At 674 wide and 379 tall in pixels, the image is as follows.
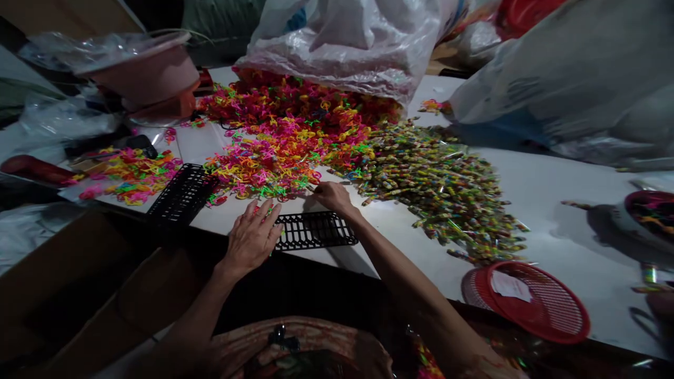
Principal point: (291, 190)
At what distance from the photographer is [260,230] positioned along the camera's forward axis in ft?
0.901

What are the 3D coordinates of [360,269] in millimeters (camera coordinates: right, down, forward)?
(141, 216, 343)

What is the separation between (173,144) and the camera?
557 millimetres

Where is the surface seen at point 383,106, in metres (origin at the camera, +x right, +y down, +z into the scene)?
(0.290, -0.351, 0.527)

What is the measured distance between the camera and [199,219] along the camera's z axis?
403 millimetres

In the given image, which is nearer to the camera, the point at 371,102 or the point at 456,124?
the point at 371,102

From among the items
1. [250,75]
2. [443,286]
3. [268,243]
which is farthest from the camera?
[250,75]

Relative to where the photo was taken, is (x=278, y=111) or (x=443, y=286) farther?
(x=278, y=111)

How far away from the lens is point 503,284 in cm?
32.1

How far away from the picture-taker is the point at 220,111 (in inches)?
23.66

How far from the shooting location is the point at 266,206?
31.2 cm

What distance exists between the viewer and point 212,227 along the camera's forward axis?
393mm

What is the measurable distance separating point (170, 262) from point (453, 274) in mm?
726

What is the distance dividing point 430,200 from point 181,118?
0.847 m

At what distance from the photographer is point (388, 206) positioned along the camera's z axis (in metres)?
0.430

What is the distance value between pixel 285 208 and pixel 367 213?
20.7 cm

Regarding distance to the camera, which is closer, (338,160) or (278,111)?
(338,160)

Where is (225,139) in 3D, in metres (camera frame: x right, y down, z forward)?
(-0.227, -0.231, 0.577)

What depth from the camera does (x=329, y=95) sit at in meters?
0.506

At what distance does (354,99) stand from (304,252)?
590mm

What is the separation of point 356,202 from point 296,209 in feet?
0.510

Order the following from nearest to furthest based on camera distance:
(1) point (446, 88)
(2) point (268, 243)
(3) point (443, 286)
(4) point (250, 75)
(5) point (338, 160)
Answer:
1. (2) point (268, 243)
2. (3) point (443, 286)
3. (5) point (338, 160)
4. (4) point (250, 75)
5. (1) point (446, 88)

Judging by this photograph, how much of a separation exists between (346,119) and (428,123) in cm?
35.6
